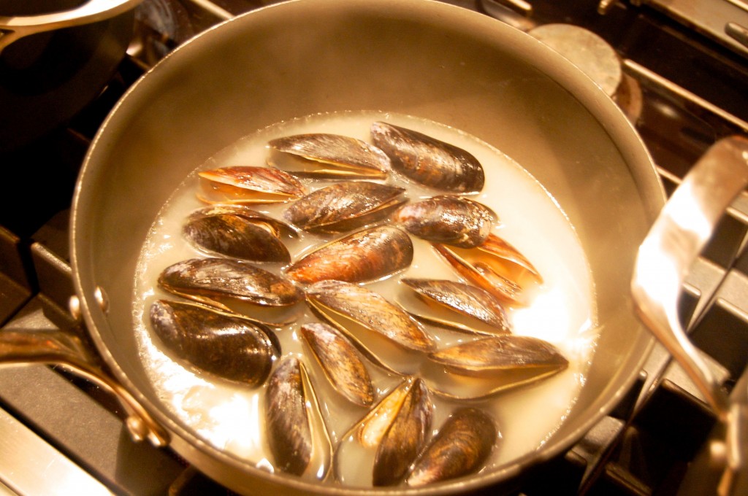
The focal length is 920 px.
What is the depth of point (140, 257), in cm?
43.7
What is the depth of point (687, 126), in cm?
51.6
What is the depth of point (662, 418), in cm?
41.4
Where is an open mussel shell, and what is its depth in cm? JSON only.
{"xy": [227, 283], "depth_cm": 40.1}
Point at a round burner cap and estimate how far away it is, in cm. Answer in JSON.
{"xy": [584, 52], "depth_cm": 51.7}
